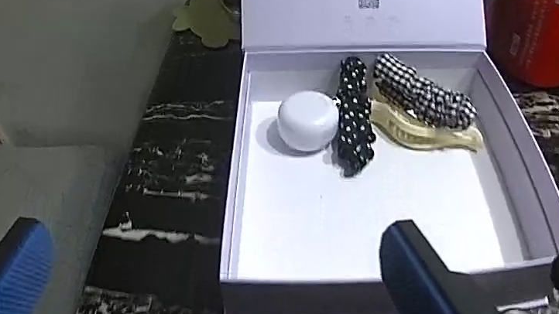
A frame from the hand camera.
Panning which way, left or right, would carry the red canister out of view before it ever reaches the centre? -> left
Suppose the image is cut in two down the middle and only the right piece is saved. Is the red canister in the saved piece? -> yes
